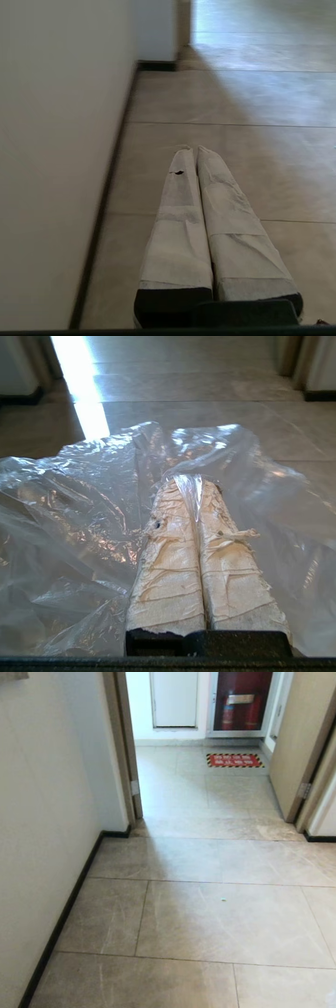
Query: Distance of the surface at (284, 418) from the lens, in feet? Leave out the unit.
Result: 4.0
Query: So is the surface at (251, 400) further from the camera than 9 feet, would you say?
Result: no
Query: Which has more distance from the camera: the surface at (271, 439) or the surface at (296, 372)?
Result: surface at (296, 372)
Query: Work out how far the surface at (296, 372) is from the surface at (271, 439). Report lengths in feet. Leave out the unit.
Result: 1.4
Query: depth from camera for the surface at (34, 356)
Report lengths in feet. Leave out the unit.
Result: 4.3
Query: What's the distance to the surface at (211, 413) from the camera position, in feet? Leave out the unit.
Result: 4.1
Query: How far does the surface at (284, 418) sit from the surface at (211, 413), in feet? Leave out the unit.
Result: 1.0
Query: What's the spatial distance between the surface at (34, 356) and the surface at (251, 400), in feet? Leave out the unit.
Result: 3.2
